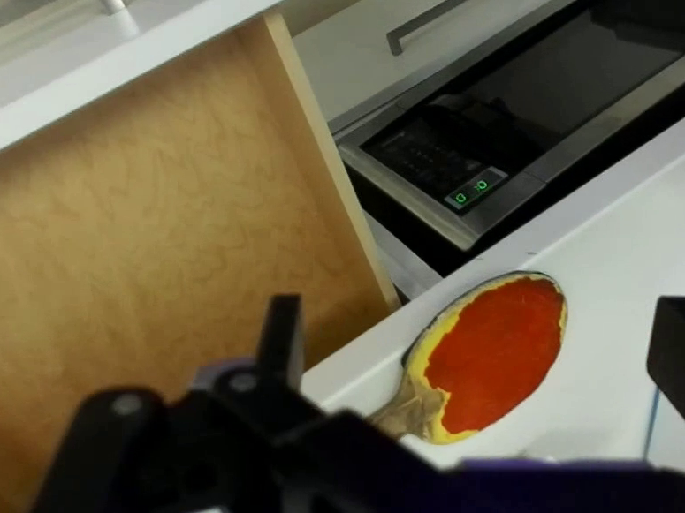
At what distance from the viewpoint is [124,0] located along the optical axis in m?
0.420

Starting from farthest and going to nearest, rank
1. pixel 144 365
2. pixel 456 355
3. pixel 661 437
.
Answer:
pixel 661 437, pixel 144 365, pixel 456 355

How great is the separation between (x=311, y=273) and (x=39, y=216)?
0.245 meters

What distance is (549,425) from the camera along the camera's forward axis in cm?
64.0

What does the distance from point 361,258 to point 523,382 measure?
0.587 ft

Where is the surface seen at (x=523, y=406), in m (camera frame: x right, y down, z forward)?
(0.168, 0.140, 0.603)

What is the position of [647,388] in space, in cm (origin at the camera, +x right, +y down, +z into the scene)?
(32.9, 14.2, 69.8)

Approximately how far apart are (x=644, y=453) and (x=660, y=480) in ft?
2.522

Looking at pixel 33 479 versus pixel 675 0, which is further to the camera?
pixel 675 0

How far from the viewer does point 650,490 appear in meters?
0.091

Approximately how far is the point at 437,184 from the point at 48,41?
415 millimetres

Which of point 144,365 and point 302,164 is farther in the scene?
point 144,365

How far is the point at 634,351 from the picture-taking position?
2.136 ft

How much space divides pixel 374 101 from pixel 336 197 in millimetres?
405

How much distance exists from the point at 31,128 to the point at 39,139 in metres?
0.138

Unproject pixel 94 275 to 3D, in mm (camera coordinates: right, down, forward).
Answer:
(-204, 15, 536)

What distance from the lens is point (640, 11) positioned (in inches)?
32.06

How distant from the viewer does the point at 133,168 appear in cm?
50.9

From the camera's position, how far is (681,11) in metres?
0.775

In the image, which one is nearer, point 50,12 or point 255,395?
point 255,395

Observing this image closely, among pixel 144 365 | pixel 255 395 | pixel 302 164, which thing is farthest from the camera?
pixel 144 365

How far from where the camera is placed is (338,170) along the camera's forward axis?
0.481 meters

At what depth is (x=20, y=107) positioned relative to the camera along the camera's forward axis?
0.338 meters
